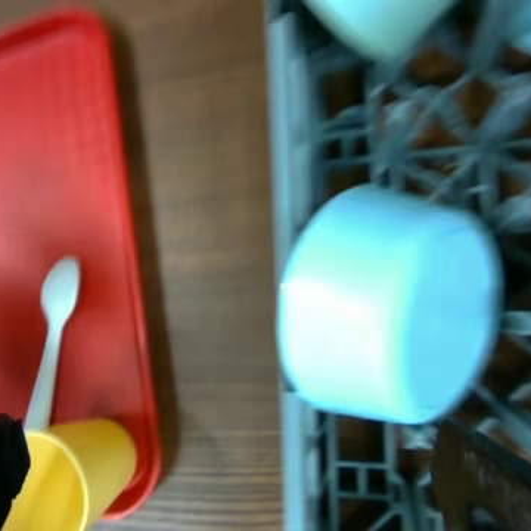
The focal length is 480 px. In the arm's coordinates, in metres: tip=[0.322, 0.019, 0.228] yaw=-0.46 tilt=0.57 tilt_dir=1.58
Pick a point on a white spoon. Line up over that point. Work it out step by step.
White spoon: at (62, 280)
Going straight down, the gripper lands at: (301, 364)
Gap right in the picture ≈ -0.204 m
Gap up in the picture ≈ 0.043 m
Picture right, in the arm's axes = (cos(yaw), sin(yaw)) = (cos(-0.46), sin(-0.46)) = (0.896, -0.444)
Picture up, in the arm's axes = (-sin(yaw), cos(yaw)) = (0.444, 0.896)
Move = gap right × picture right + gap up × picture up = -0.204 × (0.896, -0.444) + 0.043 × (0.444, 0.896) = (-0.164, 0.129) m
Goal = tip + move = (0.322, 0.019) + (-0.164, 0.129) = (0.158, 0.148) m
Length of the move = √((-0.164)² + 0.129²) = 0.209 m
Already lined up (within 0.02 m)? 0.209 ≥ 0.02, so no
